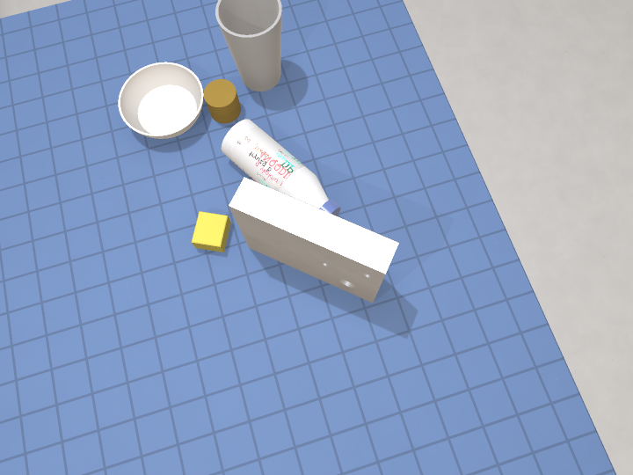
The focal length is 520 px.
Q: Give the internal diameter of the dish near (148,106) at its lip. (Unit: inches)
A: 4
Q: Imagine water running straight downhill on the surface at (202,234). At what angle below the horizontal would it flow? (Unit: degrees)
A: 0
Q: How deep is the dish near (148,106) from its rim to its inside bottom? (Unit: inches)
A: 1
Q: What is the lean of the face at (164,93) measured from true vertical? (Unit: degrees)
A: 90
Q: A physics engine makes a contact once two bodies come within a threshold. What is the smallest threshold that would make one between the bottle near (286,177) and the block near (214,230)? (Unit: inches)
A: 2
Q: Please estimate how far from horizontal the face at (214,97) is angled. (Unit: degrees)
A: 0
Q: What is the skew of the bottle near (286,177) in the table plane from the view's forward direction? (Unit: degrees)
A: 44
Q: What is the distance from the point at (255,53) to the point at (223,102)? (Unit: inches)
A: 3
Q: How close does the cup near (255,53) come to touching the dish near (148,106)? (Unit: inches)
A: 2
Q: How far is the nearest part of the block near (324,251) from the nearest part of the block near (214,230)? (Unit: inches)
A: 1
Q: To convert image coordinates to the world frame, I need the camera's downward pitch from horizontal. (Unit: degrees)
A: 72
